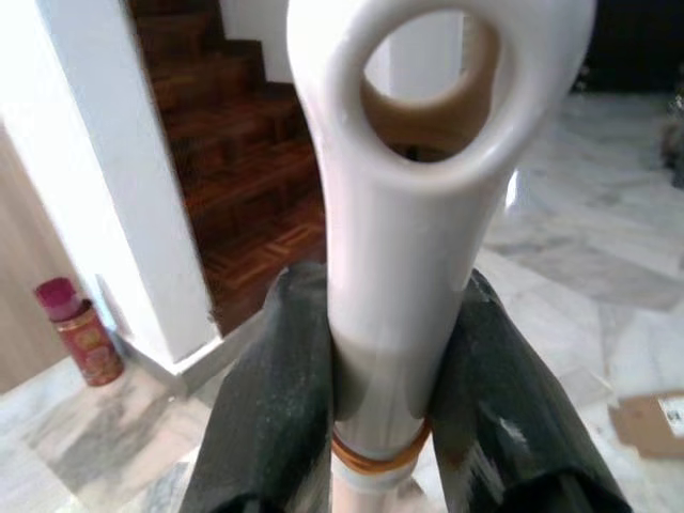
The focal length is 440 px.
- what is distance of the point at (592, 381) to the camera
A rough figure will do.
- I'd estimate 104 cm.
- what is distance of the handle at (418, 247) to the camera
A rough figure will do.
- I'd estimate 6 cm.
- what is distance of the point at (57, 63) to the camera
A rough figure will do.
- I'd estimate 72 cm.
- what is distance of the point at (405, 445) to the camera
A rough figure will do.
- I'd estimate 9 cm.
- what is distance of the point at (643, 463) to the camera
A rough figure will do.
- I'd estimate 87 cm.
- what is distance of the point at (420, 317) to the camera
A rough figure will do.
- I'd estimate 6 cm.
